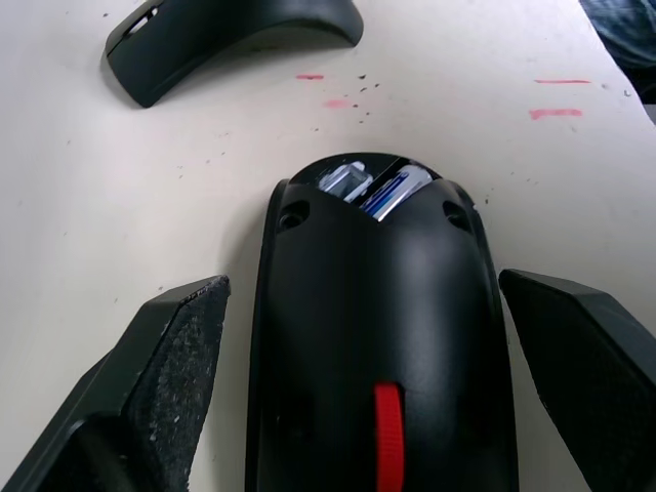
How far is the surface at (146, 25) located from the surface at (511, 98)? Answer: approx. 5.8 inches
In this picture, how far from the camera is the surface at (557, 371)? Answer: approx. 3.2 inches
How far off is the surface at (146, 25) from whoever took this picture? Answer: approx. 6.1 inches
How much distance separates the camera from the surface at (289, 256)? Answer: approx. 3.9 inches
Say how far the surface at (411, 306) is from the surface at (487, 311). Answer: approx. 0.8 inches
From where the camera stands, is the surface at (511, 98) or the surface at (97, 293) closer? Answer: the surface at (97, 293)
